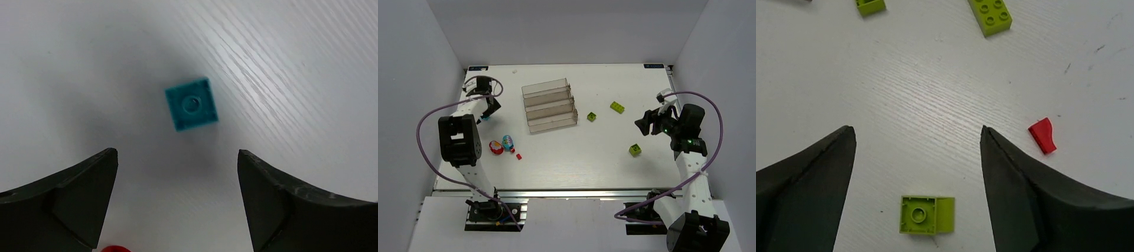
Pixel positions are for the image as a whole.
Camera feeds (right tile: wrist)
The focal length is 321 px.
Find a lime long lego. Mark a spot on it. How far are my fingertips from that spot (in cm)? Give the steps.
Where the fingertips would meet: pixel (917, 134), depth ~ 14.9 cm
Lime long lego: pixel (988, 5), depth ~ 35.6 cm
Ahead = object depth - fingertip depth = 35.6 - 14.9 = 20.7 cm
Right of the fingertips ~ 7.0 cm
Down from the fingertips ~ -12.1 cm
Distance = sqrt(ahead**2 + right**2 + down**2) = sqrt(20.7**2 + 7.0**2 + (-12.1)**2) = 25.0 cm
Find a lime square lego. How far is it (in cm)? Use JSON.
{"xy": [927, 214], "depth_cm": 28.4}
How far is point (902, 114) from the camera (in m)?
0.348
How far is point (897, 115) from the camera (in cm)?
34.8
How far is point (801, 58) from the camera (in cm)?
37.6
